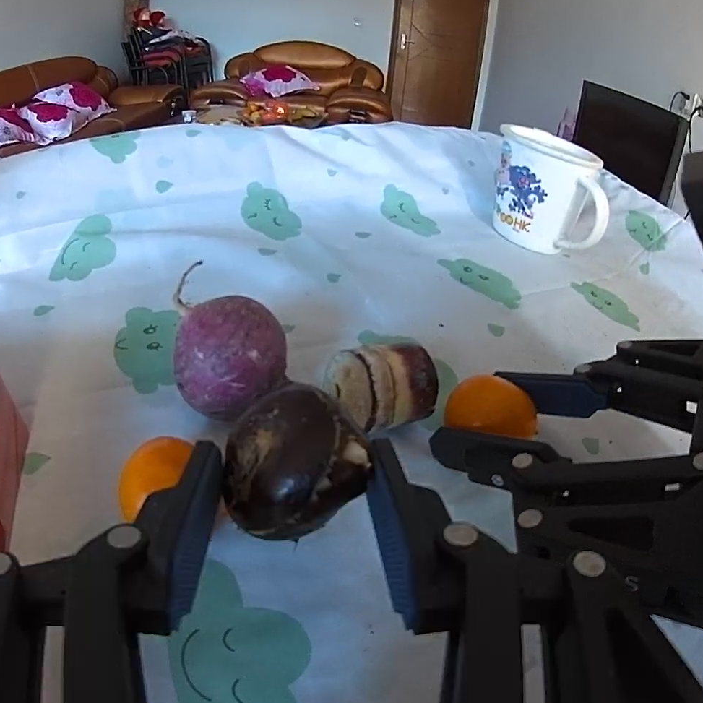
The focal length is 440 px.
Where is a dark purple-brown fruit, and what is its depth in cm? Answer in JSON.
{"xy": [295, 451], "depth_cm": 10.4}
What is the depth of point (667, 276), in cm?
30.1
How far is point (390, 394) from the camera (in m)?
0.17
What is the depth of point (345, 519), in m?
0.15
